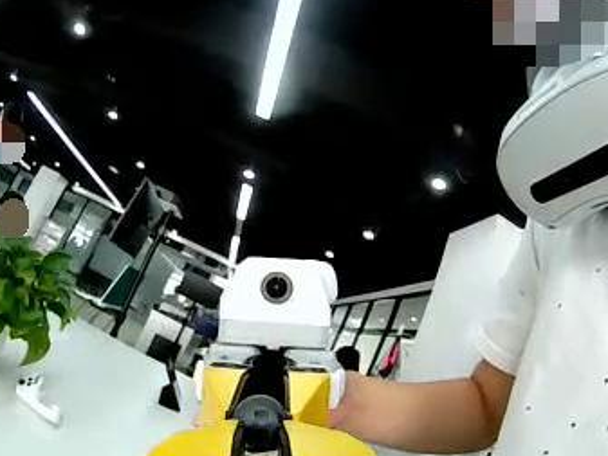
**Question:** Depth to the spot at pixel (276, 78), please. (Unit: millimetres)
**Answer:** 2194

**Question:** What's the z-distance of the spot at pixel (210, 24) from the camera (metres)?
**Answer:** 2.458

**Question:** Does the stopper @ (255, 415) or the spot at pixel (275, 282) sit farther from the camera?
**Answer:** spot at pixel (275, 282)

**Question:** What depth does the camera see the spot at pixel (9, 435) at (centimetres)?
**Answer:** 38.4

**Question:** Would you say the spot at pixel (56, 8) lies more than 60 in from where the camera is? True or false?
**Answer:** true

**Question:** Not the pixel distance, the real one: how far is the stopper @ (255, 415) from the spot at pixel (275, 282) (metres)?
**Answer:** 0.150

